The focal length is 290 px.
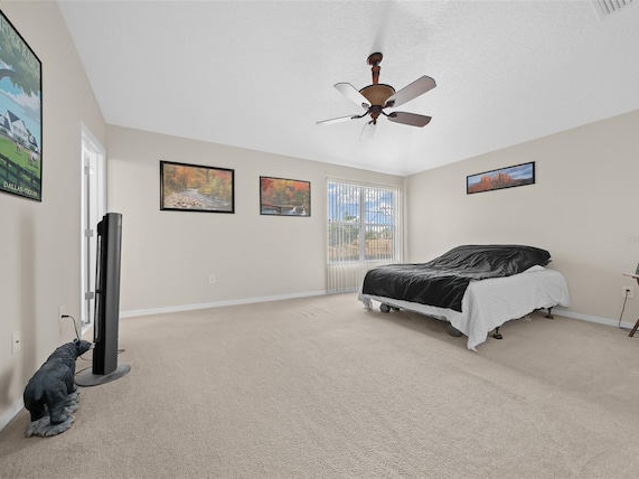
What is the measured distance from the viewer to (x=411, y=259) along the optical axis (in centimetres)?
600

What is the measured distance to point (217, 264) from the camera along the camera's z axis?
13.6ft

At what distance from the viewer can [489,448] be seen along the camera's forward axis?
4.56ft

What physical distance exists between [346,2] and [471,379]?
111 inches

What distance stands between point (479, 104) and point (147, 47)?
3.46m

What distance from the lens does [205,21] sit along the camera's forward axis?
219 centimetres

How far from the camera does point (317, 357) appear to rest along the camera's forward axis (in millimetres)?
2388

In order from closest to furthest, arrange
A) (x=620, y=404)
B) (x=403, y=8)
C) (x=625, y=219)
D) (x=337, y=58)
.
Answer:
(x=620, y=404), (x=403, y=8), (x=337, y=58), (x=625, y=219)

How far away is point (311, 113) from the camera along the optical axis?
139 inches

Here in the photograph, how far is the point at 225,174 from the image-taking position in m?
4.20

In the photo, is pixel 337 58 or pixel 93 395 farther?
pixel 337 58

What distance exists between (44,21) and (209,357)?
2.68m

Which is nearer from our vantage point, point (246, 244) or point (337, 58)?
point (337, 58)

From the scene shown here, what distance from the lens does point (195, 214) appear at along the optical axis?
3982mm

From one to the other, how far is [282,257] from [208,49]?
301 cm

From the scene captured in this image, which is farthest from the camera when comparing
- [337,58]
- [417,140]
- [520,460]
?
[417,140]

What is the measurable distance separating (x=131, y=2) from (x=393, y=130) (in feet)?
10.4

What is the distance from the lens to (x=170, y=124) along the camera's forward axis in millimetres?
3605

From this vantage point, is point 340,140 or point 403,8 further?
point 340,140

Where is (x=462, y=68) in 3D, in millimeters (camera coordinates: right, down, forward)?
(1342, -1611, 2753)

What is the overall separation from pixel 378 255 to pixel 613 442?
4.47m

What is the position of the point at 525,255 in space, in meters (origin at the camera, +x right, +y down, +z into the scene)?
(2.58, 0.20, 3.70)

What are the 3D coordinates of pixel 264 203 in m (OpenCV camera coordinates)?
(-0.89, -0.58, 4.54)
